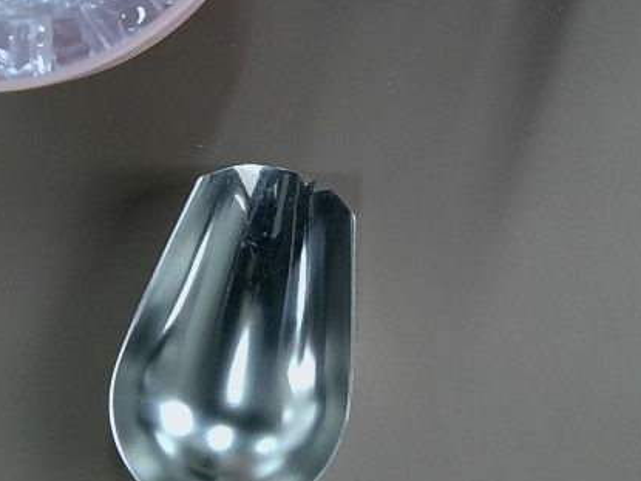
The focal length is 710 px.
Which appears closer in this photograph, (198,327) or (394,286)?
(198,327)

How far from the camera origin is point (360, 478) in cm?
33.1

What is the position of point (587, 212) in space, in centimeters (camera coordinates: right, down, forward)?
(12.1, -1.3, 32.4)

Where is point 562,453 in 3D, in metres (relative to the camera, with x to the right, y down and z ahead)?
(0.112, 0.099, 0.332)

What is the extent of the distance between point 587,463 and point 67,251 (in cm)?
25.8

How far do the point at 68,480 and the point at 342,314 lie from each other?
151mm

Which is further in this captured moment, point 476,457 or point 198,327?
point 476,457

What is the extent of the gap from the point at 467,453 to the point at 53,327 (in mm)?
199

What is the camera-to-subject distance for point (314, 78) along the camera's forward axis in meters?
0.318

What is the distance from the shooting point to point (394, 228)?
0.324 m

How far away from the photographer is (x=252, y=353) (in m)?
0.301

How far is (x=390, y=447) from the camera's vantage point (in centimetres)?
33.1

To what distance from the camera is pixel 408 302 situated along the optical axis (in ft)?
1.070

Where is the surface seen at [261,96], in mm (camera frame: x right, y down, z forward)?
(-26, -64, 319)

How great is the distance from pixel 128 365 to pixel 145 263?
52mm

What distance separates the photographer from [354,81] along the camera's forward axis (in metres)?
0.318

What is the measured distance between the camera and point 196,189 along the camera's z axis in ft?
0.976

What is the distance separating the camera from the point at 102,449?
0.329 m

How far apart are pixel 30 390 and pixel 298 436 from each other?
0.421 ft

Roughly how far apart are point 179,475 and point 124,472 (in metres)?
0.051
